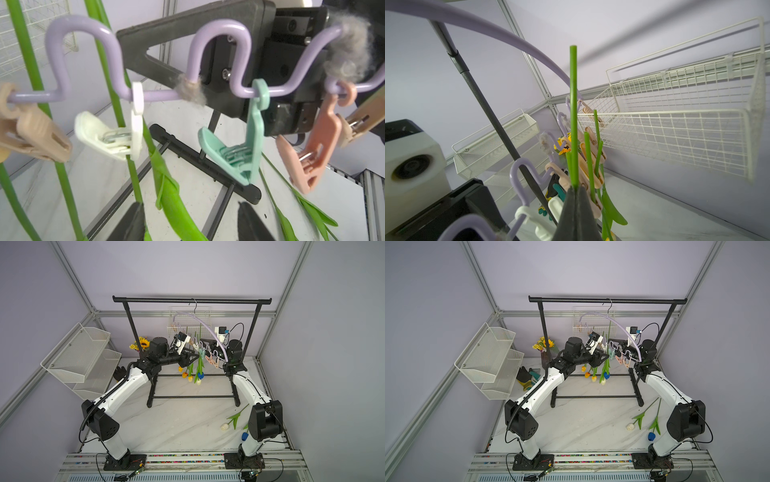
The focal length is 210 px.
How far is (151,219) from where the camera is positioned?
0.460 m

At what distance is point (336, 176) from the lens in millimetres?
619

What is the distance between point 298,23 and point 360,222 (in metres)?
0.623

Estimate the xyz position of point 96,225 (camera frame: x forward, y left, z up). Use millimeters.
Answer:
(429, 182, -182)

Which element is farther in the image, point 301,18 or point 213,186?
point 213,186

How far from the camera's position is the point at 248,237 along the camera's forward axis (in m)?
0.087

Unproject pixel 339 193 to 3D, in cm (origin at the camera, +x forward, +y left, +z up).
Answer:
(58.6, -39.0, -17.6)

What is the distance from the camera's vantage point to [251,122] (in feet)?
0.336

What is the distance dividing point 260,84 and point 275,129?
2.9cm

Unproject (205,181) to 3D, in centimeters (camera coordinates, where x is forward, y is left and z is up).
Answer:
(53.6, -3.2, -13.4)

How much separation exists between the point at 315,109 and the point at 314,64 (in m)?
0.025

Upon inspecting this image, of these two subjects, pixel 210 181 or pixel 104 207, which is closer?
pixel 104 207

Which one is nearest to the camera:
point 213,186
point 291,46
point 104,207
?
point 291,46

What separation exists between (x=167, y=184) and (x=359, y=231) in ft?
1.907

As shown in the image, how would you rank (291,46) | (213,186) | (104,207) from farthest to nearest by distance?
(213,186), (104,207), (291,46)

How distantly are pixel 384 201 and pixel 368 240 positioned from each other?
0.453 feet

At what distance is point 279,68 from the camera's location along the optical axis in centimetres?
11.5

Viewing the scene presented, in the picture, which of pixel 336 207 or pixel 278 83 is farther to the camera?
pixel 336 207

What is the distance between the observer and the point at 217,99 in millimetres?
128

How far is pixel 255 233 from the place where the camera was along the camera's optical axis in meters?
0.082

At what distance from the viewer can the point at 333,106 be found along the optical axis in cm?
10.9

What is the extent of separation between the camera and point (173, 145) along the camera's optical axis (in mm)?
561

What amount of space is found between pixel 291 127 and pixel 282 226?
450 mm
